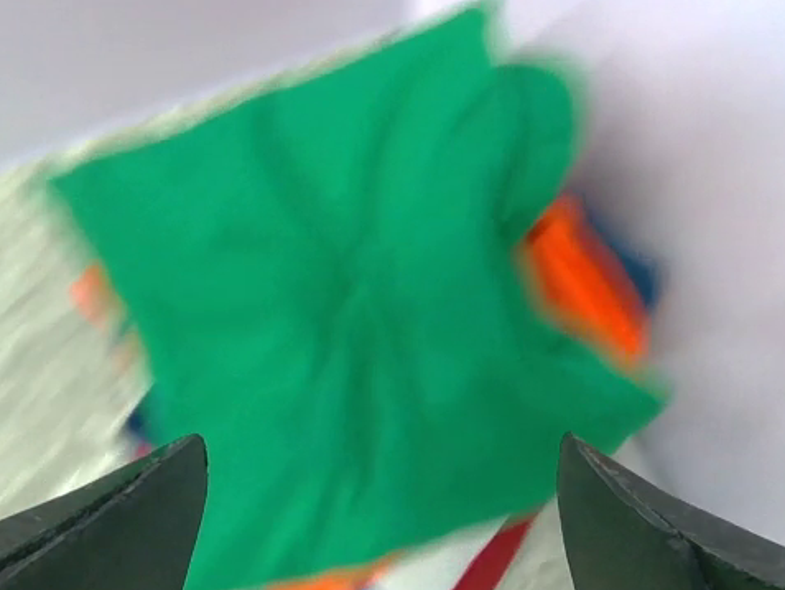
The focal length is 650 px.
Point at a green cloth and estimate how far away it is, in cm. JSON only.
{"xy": [306, 252], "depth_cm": 26.8}
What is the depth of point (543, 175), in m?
0.253
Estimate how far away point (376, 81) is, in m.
0.263
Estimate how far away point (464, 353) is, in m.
0.256
